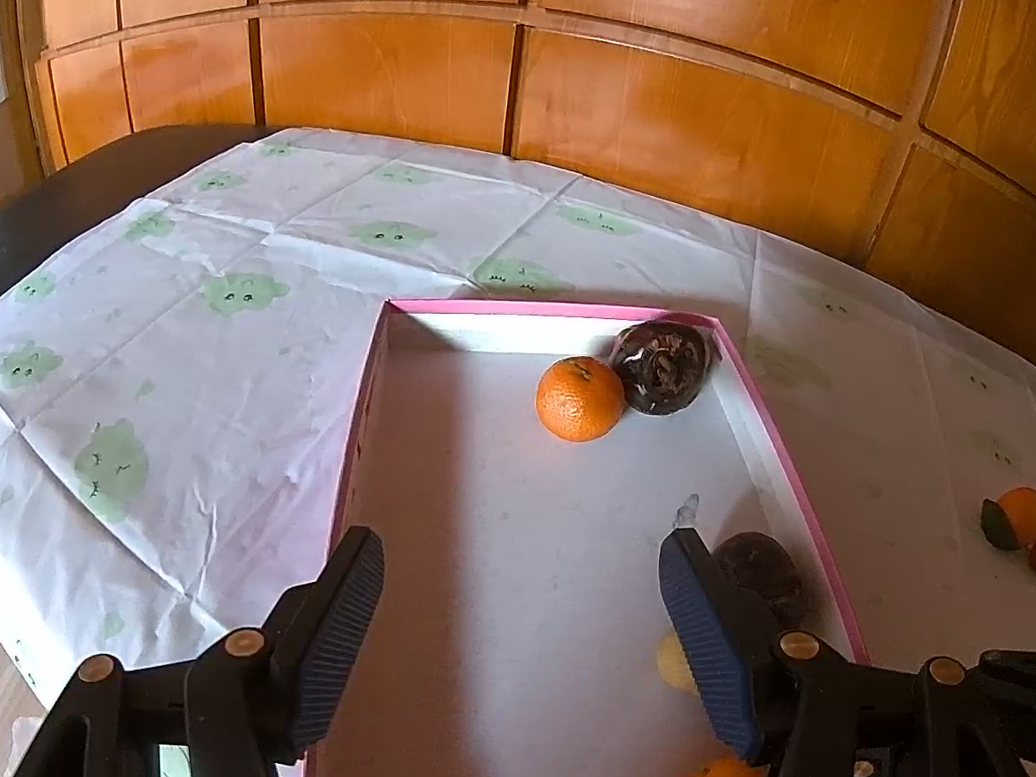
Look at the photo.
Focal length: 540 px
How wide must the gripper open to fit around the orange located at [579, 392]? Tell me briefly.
0.039 m
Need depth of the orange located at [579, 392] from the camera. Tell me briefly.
The depth is 0.231 m.
